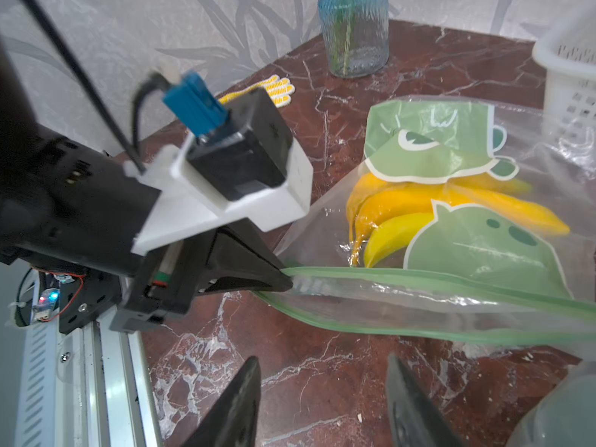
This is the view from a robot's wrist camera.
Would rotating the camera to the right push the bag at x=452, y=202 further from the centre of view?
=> No.
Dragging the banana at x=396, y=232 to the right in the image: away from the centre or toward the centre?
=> Away from the centre.
